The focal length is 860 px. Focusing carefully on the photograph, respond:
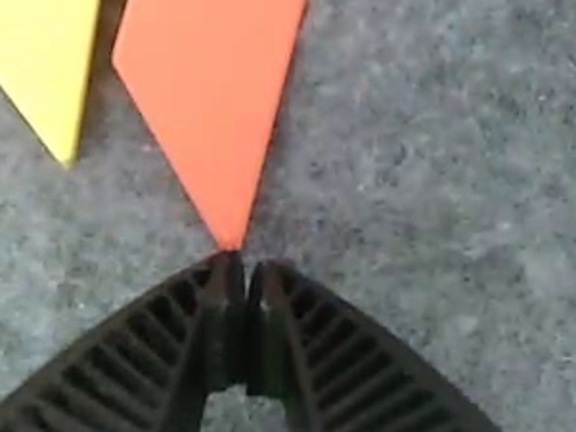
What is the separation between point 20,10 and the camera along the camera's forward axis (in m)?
0.123

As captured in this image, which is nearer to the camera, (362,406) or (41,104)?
(362,406)

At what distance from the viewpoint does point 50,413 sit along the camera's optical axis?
0.095m

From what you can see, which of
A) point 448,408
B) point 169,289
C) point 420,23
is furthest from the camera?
point 420,23

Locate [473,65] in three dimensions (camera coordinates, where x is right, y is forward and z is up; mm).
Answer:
(31, 143, 25)

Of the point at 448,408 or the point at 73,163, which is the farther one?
the point at 73,163

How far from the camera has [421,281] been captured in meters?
0.142

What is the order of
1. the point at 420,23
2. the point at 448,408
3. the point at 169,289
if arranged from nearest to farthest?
the point at 448,408 → the point at 169,289 → the point at 420,23

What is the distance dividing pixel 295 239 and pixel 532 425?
0.167ft

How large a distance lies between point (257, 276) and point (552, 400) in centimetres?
5.6

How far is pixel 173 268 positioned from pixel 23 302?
0.022m

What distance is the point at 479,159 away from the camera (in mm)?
144

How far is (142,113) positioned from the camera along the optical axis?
5.28 inches

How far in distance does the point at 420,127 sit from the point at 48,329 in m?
0.066

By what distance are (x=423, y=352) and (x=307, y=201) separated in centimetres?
3.2

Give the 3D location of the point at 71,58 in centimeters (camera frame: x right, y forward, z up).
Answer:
(-3.1, 12.4, 2.3)

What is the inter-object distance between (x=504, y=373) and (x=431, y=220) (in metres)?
0.028

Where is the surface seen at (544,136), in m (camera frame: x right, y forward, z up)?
(0.044, 0.146, 0.014)

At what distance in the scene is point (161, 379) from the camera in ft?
0.348

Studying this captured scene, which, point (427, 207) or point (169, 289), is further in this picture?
point (427, 207)

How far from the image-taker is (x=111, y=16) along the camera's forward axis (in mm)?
133

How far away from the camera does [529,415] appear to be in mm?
146

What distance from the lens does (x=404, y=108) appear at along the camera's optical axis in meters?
0.141
